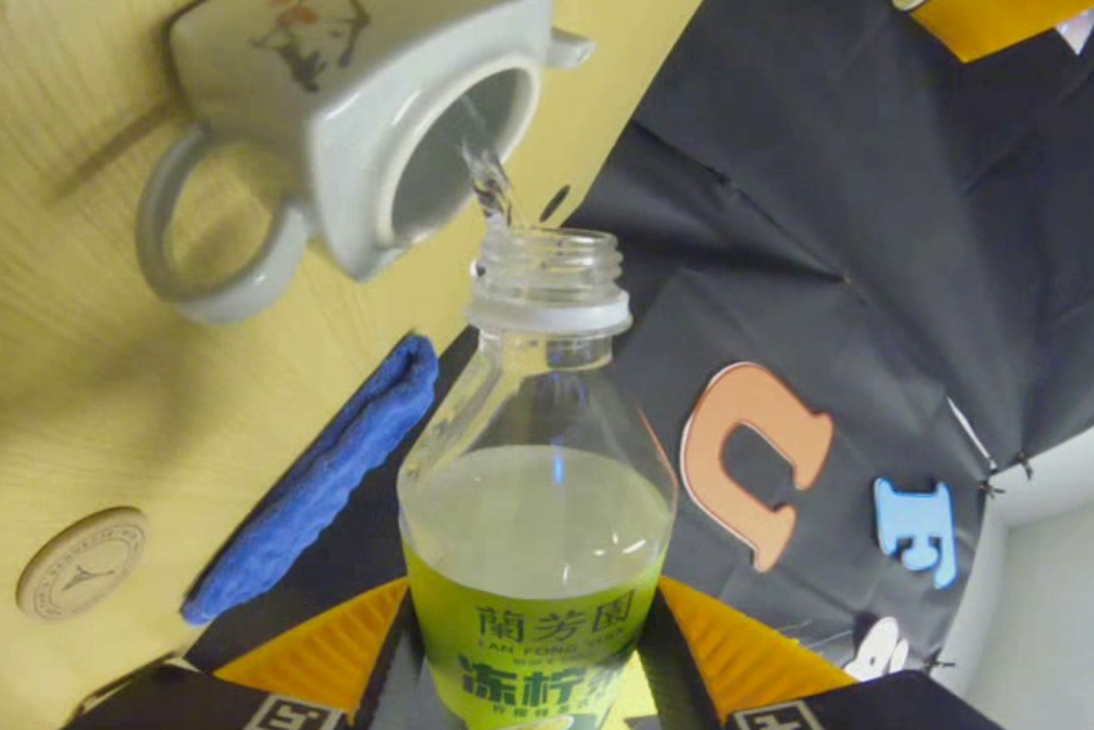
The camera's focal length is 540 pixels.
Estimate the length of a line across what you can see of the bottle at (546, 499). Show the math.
True span ≈ 5.5 cm
Opposite edges: (406, 459), (669, 535)
Span in pixels = √((669 - 406)² + (535 - 459)²) = 274 px
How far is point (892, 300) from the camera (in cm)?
80.6
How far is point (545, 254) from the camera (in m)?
0.090
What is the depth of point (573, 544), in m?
0.094
